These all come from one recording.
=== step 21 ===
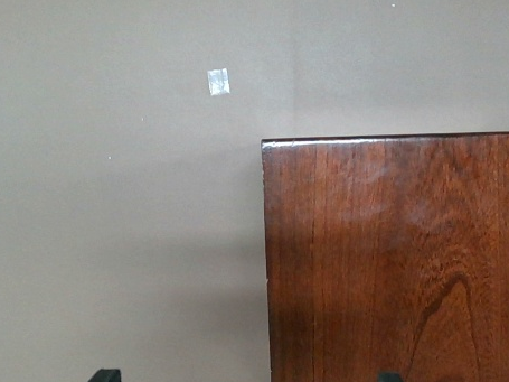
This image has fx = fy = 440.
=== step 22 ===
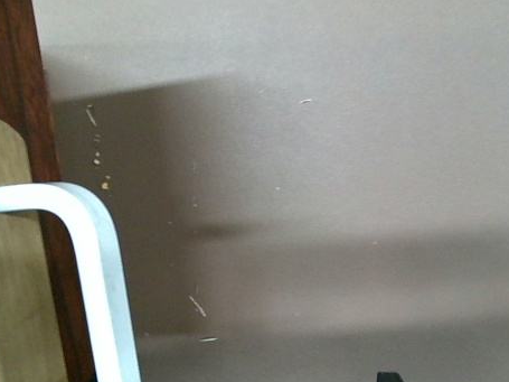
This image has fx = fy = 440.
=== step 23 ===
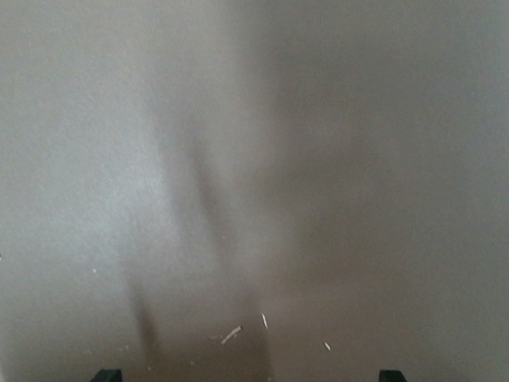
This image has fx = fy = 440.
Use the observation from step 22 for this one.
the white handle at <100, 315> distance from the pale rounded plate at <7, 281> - 3.9 centimeters
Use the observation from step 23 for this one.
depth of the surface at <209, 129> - 26.0 centimeters
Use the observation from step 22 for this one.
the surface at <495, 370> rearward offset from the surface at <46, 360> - 10.6 centimeters
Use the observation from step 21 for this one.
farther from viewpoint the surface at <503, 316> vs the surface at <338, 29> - the surface at <338, 29>
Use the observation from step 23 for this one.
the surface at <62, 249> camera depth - 26.7 centimeters
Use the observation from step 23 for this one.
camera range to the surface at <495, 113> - 26.7 centimeters
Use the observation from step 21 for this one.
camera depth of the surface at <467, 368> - 34.6 centimeters
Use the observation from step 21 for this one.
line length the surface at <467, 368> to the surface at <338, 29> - 39.5 centimeters
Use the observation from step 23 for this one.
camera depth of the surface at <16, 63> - 24.9 centimeters
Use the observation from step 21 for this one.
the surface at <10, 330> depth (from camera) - 58.8 centimeters
